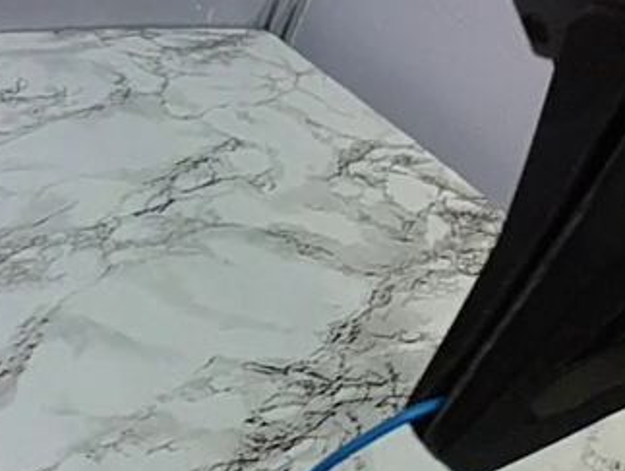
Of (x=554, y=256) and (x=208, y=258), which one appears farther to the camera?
(x=208, y=258)

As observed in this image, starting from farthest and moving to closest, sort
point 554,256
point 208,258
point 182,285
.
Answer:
point 208,258, point 182,285, point 554,256

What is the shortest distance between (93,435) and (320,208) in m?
0.22

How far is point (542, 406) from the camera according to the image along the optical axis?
101mm

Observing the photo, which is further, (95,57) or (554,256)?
(95,57)

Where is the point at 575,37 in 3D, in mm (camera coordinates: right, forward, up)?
(47, 105, 34)

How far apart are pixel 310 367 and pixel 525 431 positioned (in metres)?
0.20

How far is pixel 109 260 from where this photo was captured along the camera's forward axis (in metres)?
0.30

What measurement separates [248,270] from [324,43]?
395mm

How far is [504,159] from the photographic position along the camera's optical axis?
0.56 meters

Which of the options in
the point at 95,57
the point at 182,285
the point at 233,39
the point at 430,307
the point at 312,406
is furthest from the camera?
the point at 233,39

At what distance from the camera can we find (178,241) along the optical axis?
0.34 metres

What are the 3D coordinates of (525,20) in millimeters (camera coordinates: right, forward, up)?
(46, 131, 46)

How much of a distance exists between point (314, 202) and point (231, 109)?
0.11 m

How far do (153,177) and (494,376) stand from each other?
30.5cm

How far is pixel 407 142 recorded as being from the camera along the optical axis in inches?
21.52

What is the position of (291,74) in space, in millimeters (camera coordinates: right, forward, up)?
(-19, 567, 142)

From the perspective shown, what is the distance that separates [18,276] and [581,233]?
0.25 meters

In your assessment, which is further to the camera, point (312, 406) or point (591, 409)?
point (312, 406)

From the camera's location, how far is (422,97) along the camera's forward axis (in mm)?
601

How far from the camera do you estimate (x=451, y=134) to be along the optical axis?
0.59 m

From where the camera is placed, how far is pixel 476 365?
97 millimetres

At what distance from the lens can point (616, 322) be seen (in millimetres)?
107
